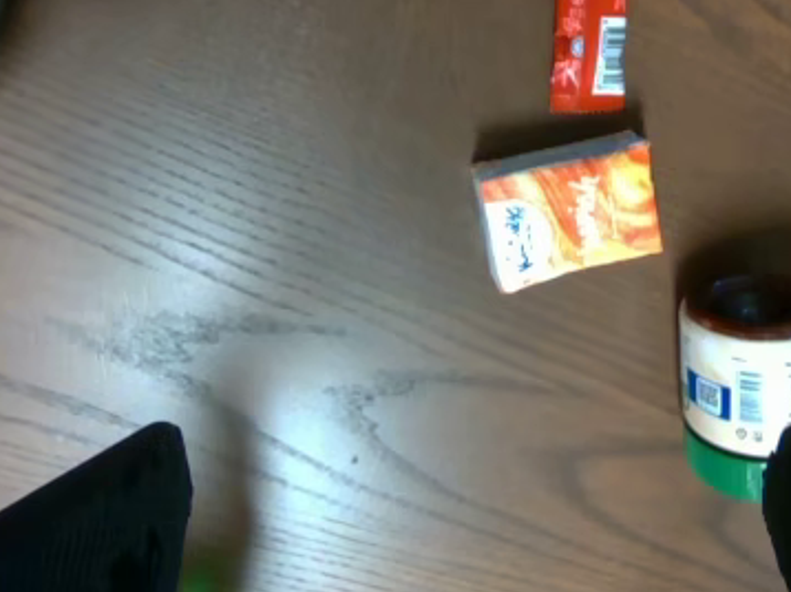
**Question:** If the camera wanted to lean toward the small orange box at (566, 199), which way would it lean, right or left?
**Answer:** right

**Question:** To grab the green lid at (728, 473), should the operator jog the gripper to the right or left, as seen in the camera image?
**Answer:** right

